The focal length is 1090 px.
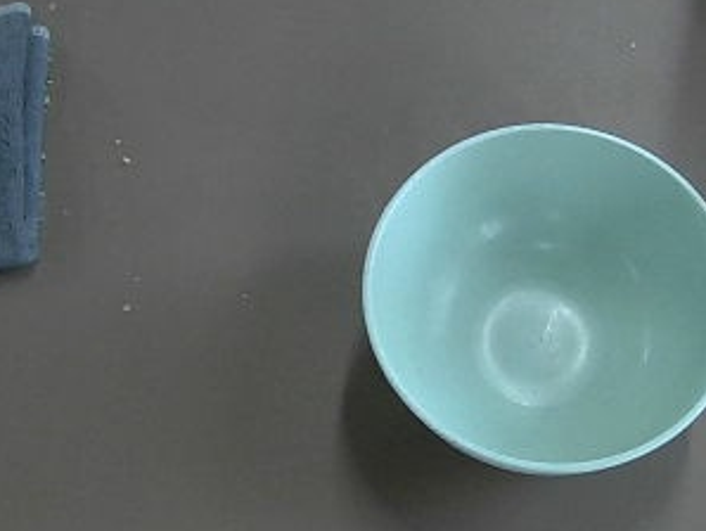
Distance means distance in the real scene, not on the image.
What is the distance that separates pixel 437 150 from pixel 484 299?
0.08 meters

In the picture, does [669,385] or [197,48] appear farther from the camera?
[197,48]

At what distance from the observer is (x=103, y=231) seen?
46.6cm

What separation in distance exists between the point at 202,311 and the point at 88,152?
0.09 m

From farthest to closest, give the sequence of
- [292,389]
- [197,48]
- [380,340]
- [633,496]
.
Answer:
[197,48] → [292,389] → [633,496] → [380,340]

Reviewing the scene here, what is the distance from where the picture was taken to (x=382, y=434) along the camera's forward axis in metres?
0.42

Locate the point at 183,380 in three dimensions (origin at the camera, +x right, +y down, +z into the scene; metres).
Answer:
(-0.065, 0.045, 0.436)

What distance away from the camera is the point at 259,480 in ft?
1.37

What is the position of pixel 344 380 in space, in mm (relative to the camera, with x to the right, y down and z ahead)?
(-3, 45, 432)

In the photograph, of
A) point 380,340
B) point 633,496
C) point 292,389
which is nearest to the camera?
point 380,340

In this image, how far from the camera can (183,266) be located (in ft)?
1.50

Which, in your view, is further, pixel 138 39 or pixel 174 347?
pixel 138 39

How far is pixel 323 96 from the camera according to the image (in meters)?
0.49

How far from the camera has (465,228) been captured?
1.384 feet

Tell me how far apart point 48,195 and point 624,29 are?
261 millimetres

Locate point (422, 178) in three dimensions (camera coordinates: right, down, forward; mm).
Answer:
(26, -32, 402)

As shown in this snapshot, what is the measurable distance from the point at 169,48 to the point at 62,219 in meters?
0.09

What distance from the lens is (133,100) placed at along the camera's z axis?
492 mm

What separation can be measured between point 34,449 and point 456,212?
7.21 inches

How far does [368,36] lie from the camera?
50.0 centimetres

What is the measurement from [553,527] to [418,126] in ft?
0.60

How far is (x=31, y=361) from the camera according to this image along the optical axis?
444 mm

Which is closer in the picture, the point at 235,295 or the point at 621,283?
the point at 621,283
